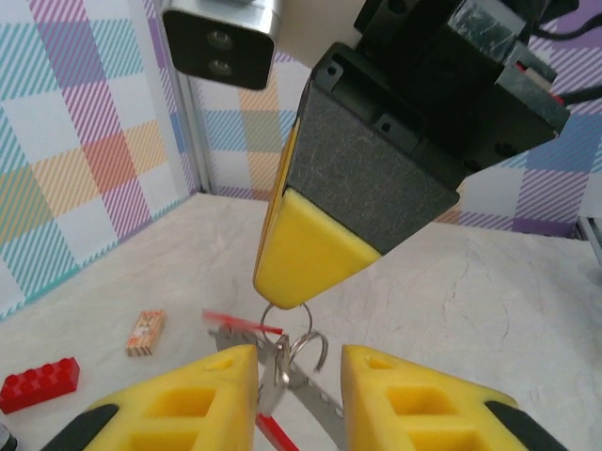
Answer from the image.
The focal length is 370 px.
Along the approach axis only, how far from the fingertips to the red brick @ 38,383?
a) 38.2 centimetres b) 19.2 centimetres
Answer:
b
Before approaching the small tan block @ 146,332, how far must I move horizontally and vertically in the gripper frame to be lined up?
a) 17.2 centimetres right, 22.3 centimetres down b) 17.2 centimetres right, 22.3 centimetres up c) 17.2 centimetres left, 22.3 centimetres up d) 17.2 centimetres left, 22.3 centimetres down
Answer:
d
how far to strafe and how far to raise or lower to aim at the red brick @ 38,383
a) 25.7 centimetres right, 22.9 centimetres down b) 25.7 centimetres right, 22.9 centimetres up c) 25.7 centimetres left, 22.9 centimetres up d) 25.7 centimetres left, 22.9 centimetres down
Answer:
d
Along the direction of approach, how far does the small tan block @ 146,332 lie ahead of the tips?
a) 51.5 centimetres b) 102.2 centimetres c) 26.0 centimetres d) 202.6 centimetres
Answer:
c
